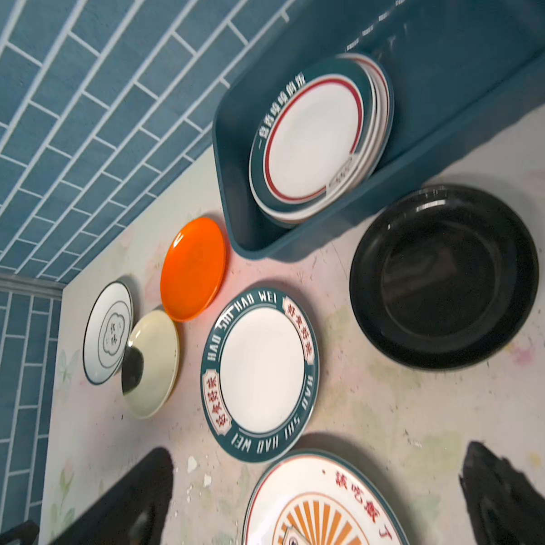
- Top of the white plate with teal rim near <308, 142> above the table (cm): 3.4
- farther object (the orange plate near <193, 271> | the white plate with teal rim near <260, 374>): orange plate
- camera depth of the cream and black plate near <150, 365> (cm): 49.7
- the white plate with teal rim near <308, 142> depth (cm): 37.9
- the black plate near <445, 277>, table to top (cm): 1.9
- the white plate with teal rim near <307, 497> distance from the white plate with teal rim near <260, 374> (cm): 12.8
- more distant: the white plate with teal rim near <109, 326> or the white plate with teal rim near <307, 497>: white plate with teal rim near <109, 326>
